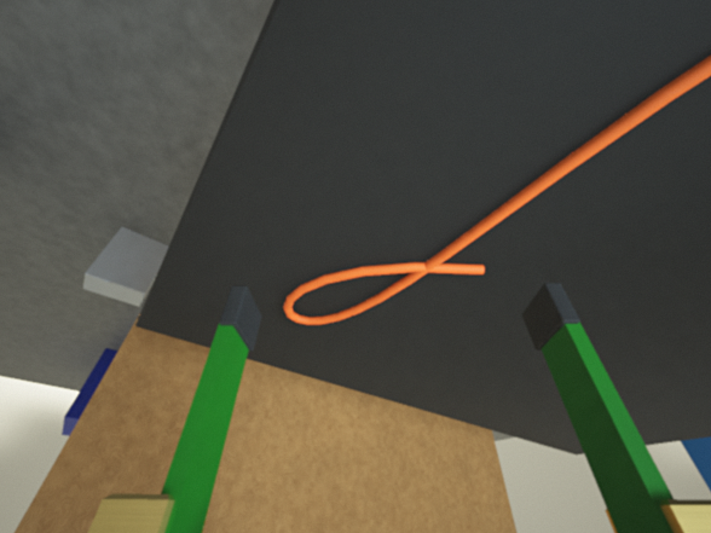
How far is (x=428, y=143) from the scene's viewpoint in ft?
0.458

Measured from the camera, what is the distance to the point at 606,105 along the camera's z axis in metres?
0.125

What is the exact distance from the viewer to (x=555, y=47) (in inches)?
4.36

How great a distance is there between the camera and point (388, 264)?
203mm

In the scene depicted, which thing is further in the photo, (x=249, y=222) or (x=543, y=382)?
(x=543, y=382)

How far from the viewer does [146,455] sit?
1.229 ft

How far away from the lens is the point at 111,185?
1290mm

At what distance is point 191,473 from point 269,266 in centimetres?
14.4

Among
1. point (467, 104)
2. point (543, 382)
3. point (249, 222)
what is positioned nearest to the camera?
point (467, 104)

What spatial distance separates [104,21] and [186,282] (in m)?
1.123

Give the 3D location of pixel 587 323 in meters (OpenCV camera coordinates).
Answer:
(0.190, 0.047, 0.253)

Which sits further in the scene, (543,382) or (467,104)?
(543,382)

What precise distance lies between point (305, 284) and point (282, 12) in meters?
0.151

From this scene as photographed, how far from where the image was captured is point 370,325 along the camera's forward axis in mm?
264

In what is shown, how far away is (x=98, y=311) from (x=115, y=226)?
95.0 cm

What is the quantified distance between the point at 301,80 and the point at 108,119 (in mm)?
1354

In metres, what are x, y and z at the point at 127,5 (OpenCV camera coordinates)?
(-0.627, -0.720, 0.836)

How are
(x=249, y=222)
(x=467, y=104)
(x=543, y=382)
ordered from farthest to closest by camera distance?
(x=543, y=382) > (x=249, y=222) > (x=467, y=104)

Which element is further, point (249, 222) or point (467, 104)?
point (249, 222)

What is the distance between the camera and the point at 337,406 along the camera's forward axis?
565mm

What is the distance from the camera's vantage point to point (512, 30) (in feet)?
0.352

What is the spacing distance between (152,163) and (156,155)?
0.160 ft

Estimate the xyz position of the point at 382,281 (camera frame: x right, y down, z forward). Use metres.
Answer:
(0.019, 0.010, 0.217)
